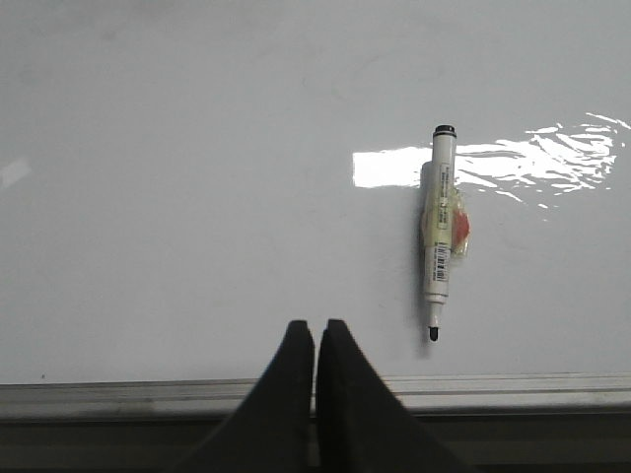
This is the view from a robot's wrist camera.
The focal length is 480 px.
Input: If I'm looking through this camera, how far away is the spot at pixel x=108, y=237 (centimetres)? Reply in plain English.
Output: Relative to the camera, the spot at pixel x=108, y=237 sits at a depth of 34.0 cm.
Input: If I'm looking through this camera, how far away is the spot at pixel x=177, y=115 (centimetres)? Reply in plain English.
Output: Relative to the camera, the spot at pixel x=177, y=115 sits at a depth of 37.5 cm.
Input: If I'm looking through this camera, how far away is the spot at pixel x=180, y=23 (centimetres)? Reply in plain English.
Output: Relative to the camera, the spot at pixel x=180, y=23 sits at a depth of 40.4 cm.
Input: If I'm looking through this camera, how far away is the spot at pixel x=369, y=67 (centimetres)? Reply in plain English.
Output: Relative to the camera, the spot at pixel x=369, y=67 sits at a depth of 38.7 cm.
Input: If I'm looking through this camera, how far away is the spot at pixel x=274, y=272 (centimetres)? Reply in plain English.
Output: Relative to the camera, the spot at pixel x=274, y=272 sits at a depth of 33.0 cm.
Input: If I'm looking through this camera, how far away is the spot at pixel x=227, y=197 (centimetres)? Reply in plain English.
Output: Relative to the camera, the spot at pixel x=227, y=197 sits at a depth of 35.0 cm.
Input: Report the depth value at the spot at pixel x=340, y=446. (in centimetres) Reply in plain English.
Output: The spot at pixel x=340, y=446 sits 7.0 cm from the camera.
